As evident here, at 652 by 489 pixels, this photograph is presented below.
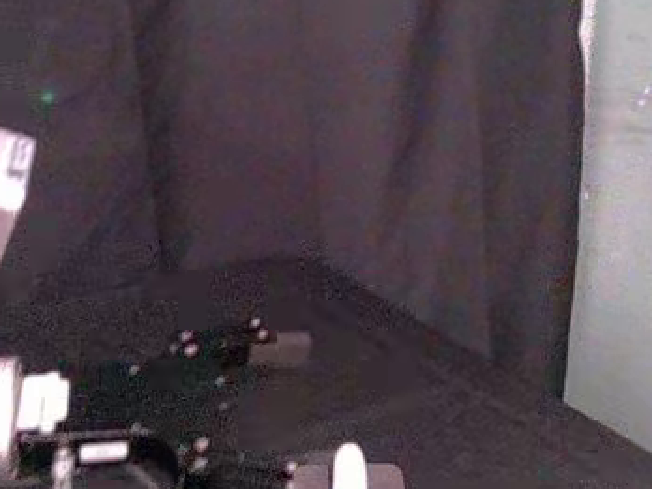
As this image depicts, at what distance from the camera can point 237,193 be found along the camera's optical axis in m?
0.859

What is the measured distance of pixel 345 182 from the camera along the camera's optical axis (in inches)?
34.98

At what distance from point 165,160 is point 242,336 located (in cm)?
44.0

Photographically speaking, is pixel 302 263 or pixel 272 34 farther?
pixel 302 263

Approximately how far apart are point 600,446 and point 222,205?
1.617ft

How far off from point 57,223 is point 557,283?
58.6 centimetres

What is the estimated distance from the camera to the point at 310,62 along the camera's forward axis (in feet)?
2.692

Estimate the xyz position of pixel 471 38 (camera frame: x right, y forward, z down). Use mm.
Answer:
(165, 837, -235)

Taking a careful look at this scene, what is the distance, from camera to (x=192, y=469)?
0.340 metres

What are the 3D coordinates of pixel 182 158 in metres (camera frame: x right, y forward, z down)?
(-0.160, 0.816, -0.097)

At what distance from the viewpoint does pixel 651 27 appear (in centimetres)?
78.7

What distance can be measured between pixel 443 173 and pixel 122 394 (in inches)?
23.86

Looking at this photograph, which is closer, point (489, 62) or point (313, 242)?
point (489, 62)

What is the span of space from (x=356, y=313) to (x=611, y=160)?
14.18 inches

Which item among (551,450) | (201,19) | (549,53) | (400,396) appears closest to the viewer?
(551,450)

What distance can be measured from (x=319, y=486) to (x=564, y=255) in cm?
80.0

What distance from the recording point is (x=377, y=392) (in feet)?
1.990

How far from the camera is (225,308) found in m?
0.770

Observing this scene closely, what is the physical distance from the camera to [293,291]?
80.7cm

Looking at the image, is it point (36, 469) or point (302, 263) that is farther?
point (302, 263)

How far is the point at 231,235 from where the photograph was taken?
87.6cm

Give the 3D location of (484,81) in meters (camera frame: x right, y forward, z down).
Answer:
(0.183, 0.855, -0.190)

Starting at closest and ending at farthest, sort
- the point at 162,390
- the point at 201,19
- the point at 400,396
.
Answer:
the point at 162,390, the point at 400,396, the point at 201,19
